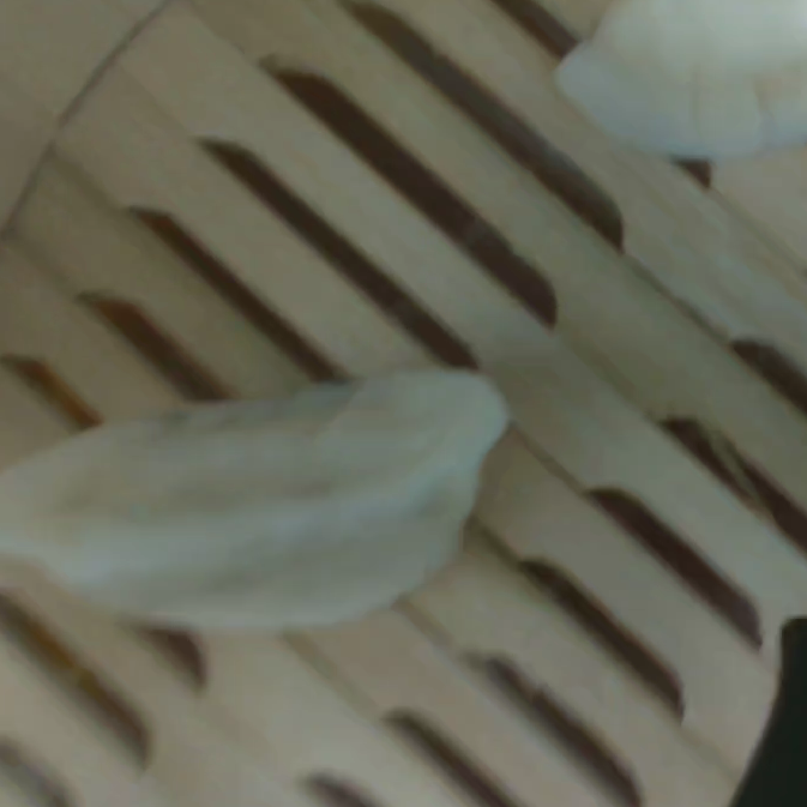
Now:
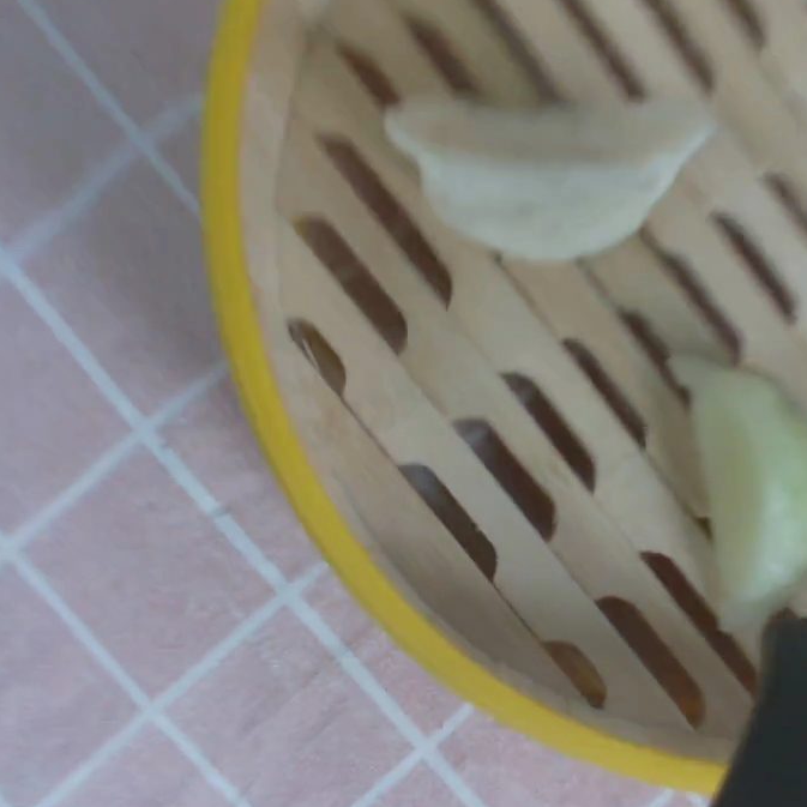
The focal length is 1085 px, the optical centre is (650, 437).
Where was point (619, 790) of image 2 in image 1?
out of view
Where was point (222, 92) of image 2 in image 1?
out of view
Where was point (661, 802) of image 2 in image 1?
out of view
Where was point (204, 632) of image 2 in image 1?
out of view
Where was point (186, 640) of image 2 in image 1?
out of view
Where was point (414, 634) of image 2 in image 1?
out of view
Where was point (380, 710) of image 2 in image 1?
out of view
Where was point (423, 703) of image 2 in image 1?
out of view
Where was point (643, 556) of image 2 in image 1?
out of view
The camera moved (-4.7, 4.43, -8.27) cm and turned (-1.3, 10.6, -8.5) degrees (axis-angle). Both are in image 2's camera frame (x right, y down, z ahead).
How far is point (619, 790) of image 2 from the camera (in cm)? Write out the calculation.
Same point in image 1: out of view, so can't triangulate
Depth by eye ≈ 25.5 cm
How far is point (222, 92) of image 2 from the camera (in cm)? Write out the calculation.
Same point in image 1: out of view, so can't triangulate
Depth by eye ≈ 18.3 cm
